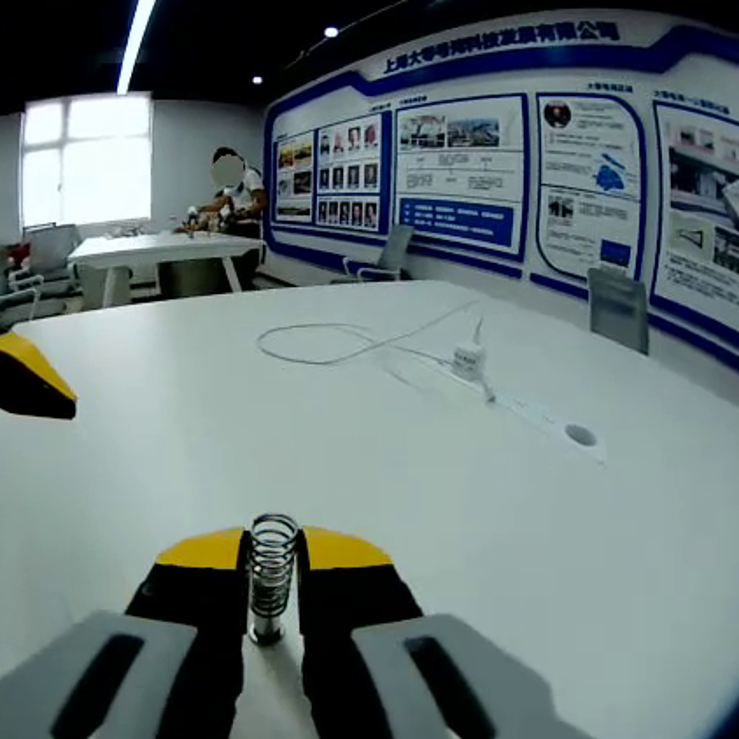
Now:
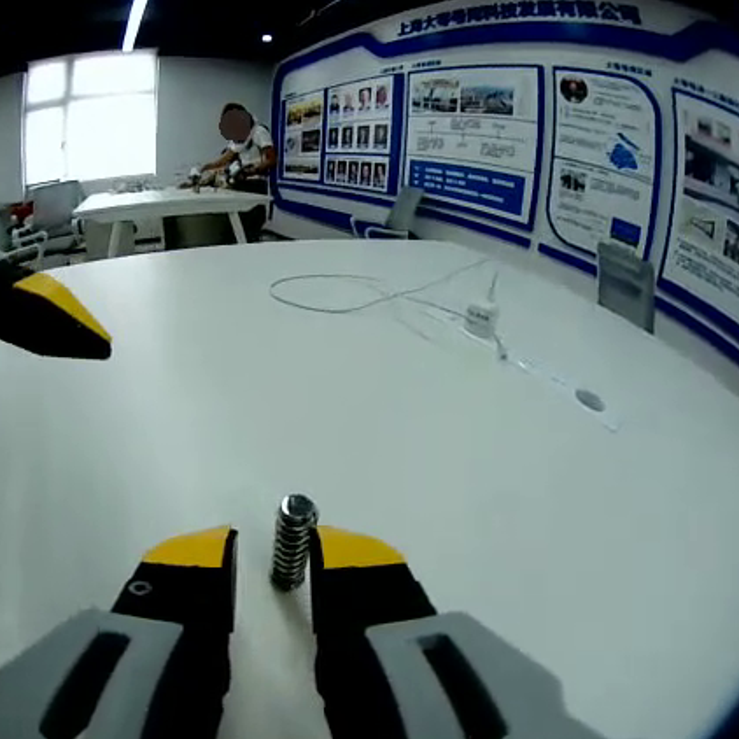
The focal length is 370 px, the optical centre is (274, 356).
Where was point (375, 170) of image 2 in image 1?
[366, 210]
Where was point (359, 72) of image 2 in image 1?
[348, 112]
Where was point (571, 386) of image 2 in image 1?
[561, 423]
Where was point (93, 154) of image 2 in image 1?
[89, 197]
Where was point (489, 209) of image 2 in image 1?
[479, 242]
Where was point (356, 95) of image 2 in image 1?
[345, 135]
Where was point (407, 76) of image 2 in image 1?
[394, 113]
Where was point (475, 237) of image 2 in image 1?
[466, 271]
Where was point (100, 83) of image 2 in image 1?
[96, 125]
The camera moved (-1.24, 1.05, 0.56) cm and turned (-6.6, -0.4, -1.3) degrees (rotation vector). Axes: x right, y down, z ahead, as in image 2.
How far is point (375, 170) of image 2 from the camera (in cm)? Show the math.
Match in image 1: (366, 210)
Lens distortion: too large to triangulate
Depth ≈ 276.9 cm
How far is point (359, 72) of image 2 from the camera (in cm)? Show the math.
Match in image 1: (348, 112)
Lens distortion: too large to triangulate
Depth ≈ 254.0 cm
